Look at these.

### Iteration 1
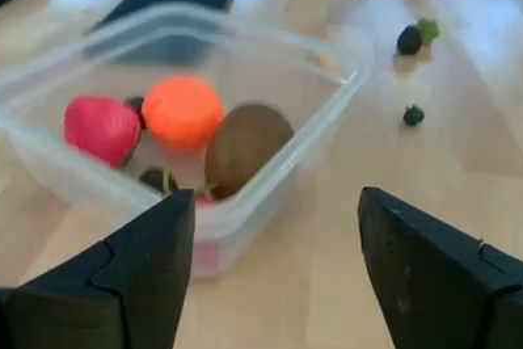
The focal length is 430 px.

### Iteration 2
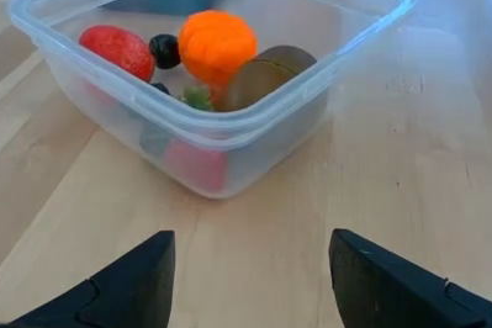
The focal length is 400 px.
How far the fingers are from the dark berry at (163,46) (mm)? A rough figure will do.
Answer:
199
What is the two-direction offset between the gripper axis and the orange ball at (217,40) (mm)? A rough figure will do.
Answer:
left by 7 / up by 53
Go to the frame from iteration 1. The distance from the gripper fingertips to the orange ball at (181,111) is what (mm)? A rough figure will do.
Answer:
161
